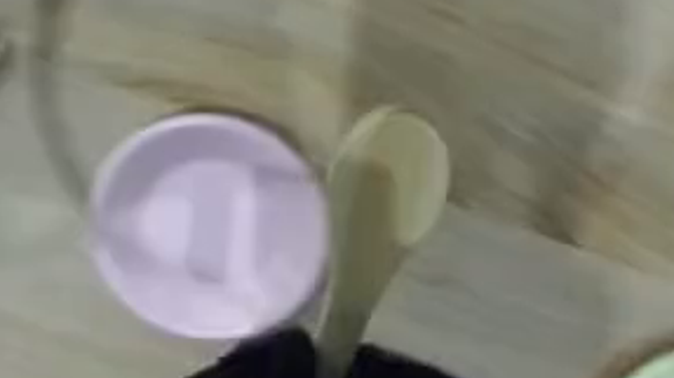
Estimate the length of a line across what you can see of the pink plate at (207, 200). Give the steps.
Real size ≈ 7.8 cm
Edges: (210, 113), (210, 339)
Size in pixels = 339 - 113 = 226 px
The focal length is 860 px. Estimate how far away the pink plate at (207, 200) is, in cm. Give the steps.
Distance = focal length · real size / size in pixels = 860 · 7.8 / 226 = 29.7 cm
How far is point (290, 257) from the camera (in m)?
0.292
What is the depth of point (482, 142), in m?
0.287
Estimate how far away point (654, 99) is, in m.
0.284
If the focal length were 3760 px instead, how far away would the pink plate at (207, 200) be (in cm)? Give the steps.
Distance = focal length · real size / size in pixels = 3760 · 7.8 / 226 = 129.8 cm
